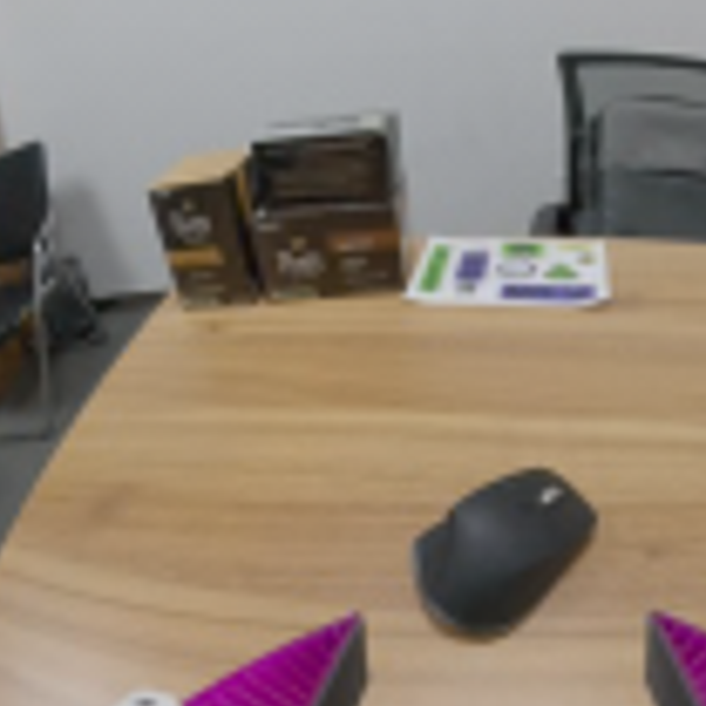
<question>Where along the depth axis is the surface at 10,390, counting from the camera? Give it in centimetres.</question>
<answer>204.0 cm</answer>
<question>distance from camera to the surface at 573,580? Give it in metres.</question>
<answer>0.309 m</answer>
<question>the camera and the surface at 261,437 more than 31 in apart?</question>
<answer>no</answer>
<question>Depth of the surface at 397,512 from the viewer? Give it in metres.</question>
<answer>0.378 m</answer>
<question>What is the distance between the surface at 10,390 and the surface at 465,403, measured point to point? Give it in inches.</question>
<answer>85.3 in</answer>
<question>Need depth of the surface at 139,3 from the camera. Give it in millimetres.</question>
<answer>1597 mm</answer>
